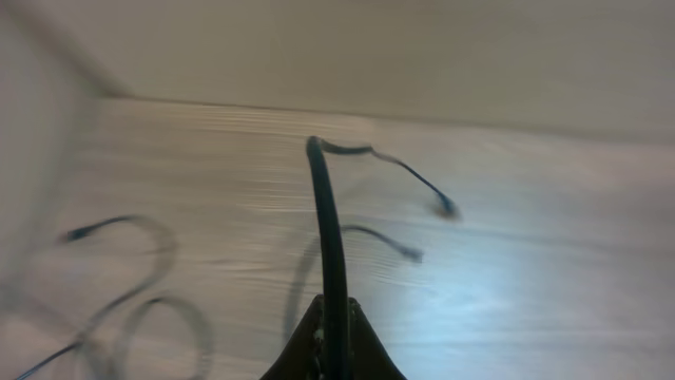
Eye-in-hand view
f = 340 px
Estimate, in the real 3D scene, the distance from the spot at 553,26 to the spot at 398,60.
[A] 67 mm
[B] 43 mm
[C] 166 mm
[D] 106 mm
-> C
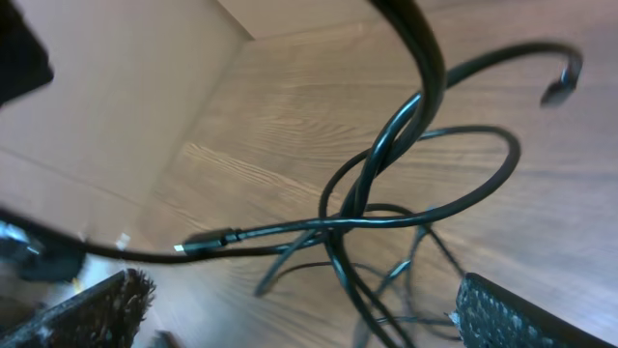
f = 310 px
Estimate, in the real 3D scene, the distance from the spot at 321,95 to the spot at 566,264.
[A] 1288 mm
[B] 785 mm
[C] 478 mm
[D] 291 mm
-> C
